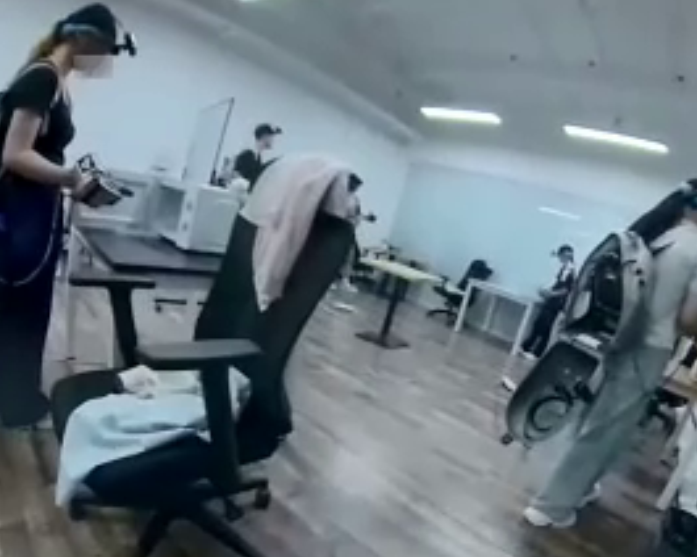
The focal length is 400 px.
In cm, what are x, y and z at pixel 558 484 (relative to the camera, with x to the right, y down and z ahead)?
(86.7, 87.1, 137.4)

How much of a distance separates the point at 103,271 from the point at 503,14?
4.575 meters

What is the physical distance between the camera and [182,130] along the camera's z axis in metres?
4.664

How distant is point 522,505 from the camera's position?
4.971ft

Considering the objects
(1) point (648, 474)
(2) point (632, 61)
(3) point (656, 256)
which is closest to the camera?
(3) point (656, 256)

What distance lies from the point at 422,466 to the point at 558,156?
5162mm

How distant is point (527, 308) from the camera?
5.098 meters

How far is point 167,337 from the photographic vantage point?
8.993 feet

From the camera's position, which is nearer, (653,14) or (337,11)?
(653,14)

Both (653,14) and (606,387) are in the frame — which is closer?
(606,387)

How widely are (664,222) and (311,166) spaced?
135.0cm

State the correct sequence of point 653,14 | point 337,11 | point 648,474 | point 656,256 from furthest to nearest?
point 337,11
point 653,14
point 648,474
point 656,256

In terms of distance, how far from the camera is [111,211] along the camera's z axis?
175.7cm

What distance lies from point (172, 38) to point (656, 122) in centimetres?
573.5

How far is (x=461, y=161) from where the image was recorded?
6.197 meters

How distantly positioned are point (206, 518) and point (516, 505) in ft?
4.336

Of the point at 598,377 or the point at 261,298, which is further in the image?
the point at 598,377

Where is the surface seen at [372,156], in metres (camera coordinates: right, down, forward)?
(0.318, -1.893, 6.289)

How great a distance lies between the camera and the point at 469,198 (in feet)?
19.813

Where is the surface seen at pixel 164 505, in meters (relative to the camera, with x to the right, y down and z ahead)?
(-0.569, 0.621, 1.049)

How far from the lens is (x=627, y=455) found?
2.218m

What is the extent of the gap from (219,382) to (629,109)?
18.319 feet

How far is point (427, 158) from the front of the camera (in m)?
6.581
